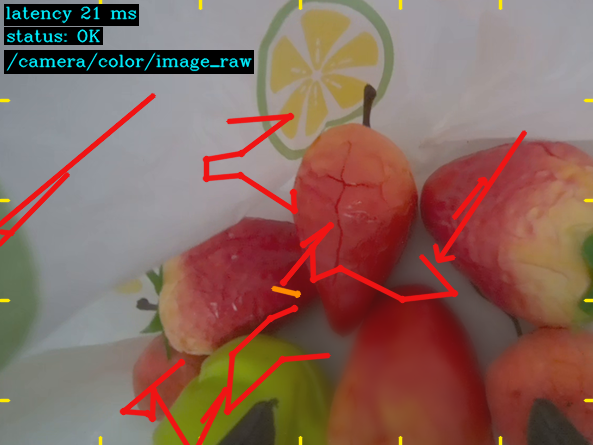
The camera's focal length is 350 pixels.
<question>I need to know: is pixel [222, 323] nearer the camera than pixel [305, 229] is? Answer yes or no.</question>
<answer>No</answer>
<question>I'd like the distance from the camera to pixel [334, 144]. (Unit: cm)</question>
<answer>11.5 cm</answer>
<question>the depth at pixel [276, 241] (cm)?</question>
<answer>14.2 cm</answer>
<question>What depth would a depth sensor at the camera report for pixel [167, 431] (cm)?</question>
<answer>12.3 cm</answer>
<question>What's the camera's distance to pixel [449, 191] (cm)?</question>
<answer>10.9 cm</answer>
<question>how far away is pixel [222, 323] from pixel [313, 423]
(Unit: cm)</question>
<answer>4.7 cm</answer>
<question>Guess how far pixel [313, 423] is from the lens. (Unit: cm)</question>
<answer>12.1 cm</answer>
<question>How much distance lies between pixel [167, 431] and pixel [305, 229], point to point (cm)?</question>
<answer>7.2 cm</answer>
